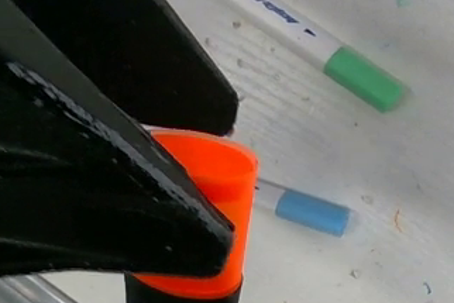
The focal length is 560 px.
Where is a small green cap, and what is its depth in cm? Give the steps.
Position in the image: (347, 66)
Endpoints: (332, 57), (398, 102)
Size in the image = sqrt((398 - 332)**2 + (102 - 57)**2) = 80 px
Physical size ~ 3.1 cm
Depth = focal length * physical size / size in the image = 560 * 3.1 / 80 = 21.7 cm
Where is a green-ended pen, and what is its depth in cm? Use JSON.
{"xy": [281, 21], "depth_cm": 22.6}
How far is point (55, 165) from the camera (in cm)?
8.7
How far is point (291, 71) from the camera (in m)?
0.24
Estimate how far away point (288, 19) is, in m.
0.23
